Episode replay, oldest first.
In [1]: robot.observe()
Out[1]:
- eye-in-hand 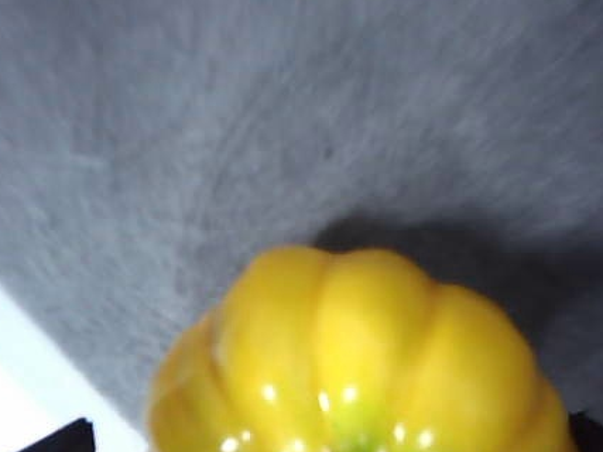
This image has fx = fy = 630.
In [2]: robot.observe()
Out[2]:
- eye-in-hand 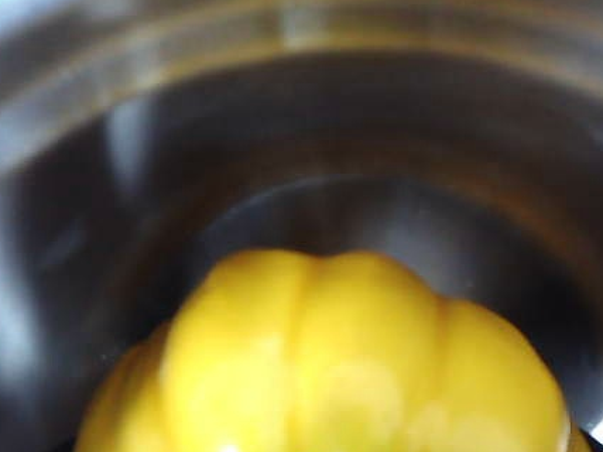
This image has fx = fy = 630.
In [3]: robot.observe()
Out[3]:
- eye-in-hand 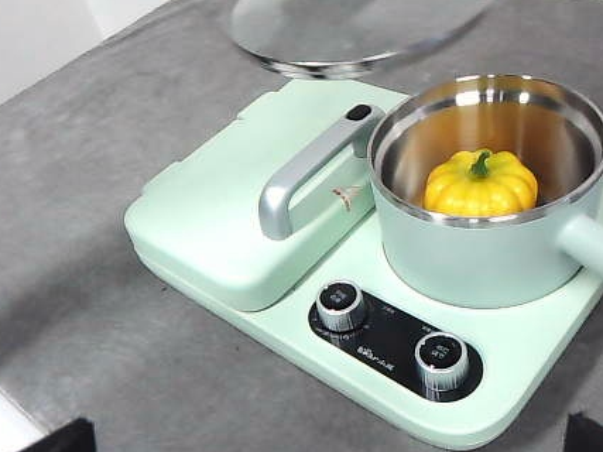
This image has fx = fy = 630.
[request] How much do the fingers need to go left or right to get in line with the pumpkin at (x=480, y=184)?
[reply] 107 millimetres to the right
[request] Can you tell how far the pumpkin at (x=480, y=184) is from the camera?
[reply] 450 millimetres
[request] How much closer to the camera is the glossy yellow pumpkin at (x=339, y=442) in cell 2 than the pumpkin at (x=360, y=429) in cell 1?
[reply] 24 millimetres
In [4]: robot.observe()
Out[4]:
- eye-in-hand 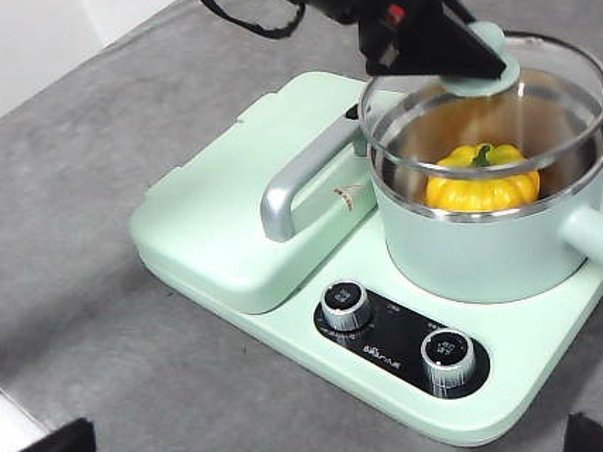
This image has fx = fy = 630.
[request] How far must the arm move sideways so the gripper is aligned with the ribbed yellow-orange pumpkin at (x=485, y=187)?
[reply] 98 millimetres to the right
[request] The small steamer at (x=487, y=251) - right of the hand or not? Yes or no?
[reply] Yes
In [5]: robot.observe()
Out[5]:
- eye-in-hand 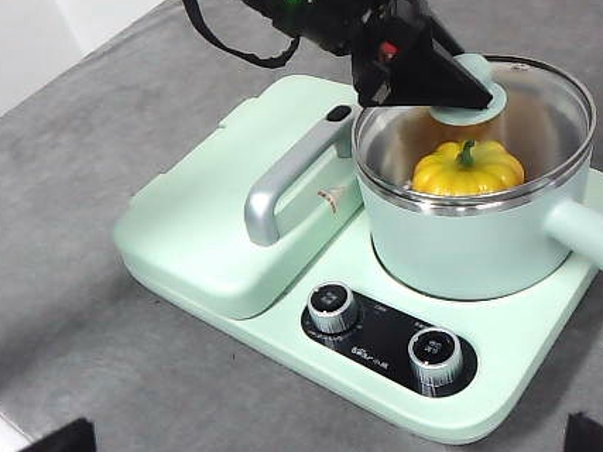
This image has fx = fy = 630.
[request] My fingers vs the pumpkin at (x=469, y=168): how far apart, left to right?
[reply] 100 millimetres to the right
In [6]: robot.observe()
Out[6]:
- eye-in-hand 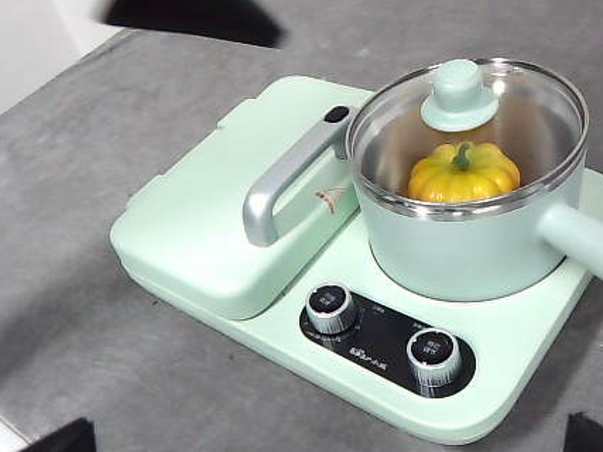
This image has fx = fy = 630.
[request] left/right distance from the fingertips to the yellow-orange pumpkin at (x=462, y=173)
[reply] 95 millimetres to the right
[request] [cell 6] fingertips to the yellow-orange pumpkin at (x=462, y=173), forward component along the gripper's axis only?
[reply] 346 millimetres
